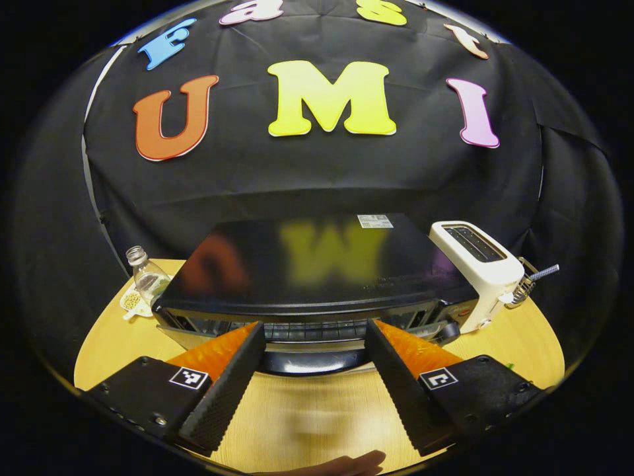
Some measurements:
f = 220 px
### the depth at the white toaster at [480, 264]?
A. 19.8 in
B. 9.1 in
B

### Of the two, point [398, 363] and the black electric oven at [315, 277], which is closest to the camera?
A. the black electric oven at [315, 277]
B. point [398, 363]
B

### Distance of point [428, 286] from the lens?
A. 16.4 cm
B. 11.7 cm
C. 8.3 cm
A

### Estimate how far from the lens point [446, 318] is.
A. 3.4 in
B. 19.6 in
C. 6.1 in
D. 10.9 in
C

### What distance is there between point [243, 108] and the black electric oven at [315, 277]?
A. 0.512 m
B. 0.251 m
A

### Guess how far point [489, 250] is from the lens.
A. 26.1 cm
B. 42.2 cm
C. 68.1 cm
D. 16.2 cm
A

